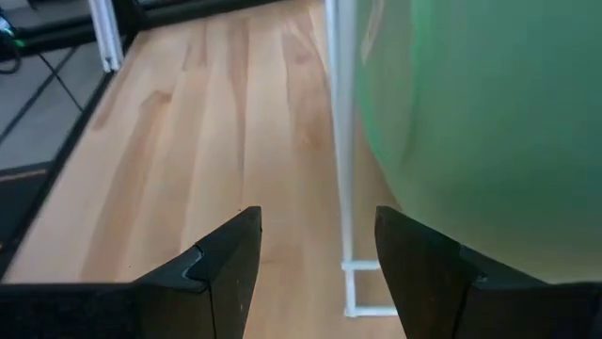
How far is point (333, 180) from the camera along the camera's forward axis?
0.23 meters

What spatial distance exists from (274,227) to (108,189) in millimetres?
163

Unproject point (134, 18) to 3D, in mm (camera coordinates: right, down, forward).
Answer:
(-255, -227, 465)

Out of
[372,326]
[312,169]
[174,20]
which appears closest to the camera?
[372,326]

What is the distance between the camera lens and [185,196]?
24.8cm

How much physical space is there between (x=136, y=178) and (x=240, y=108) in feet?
0.38

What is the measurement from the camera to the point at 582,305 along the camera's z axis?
0.04 m

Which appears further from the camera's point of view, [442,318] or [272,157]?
[272,157]

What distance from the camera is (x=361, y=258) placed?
0.615 ft

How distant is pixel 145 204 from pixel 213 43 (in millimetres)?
257

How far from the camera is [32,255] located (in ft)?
0.78

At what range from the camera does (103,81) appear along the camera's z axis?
0.40 metres

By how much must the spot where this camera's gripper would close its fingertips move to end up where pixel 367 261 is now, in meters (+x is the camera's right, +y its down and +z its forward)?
(0.030, 0.039, 0.075)

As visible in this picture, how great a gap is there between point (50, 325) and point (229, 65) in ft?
1.21

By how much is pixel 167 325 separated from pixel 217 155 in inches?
9.39

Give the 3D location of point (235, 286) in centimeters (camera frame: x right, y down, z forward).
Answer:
(-1.5, 2.9, 7.3)

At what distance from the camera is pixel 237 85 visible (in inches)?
13.37

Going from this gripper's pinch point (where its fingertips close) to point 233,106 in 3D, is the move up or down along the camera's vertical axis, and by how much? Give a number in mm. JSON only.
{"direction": "up", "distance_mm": 79}

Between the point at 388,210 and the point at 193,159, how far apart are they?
216mm

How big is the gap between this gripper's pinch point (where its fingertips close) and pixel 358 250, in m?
0.09

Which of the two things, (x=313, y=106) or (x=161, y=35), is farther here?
(x=161, y=35)

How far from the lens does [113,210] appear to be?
0.829ft

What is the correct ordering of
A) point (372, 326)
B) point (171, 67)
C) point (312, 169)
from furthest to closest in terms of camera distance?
point (171, 67) > point (312, 169) > point (372, 326)

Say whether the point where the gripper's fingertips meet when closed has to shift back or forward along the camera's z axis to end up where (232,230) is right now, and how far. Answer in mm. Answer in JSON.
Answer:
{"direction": "back", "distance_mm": 26}

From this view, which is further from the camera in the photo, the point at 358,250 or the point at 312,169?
the point at 312,169

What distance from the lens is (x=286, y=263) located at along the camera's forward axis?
19.6 cm

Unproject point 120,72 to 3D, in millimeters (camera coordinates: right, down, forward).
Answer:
(-243, -127, 411)
